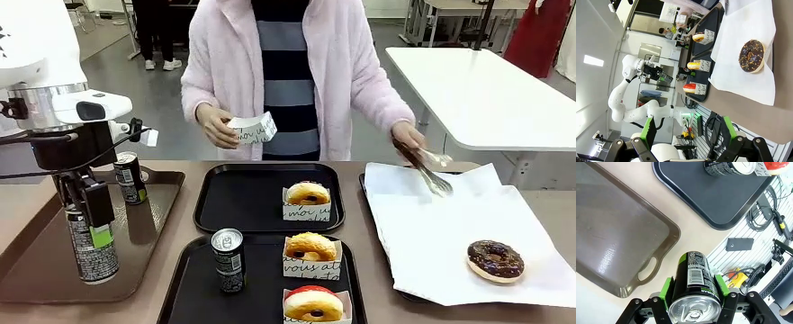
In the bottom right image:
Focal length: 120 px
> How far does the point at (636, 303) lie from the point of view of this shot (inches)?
Roughly 3.7 in from the viewpoint.
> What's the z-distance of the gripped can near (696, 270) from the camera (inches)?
5.1 in from the camera.
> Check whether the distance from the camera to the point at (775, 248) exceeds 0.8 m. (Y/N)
N
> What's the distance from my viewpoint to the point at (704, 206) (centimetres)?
Approximately 27.8 cm.
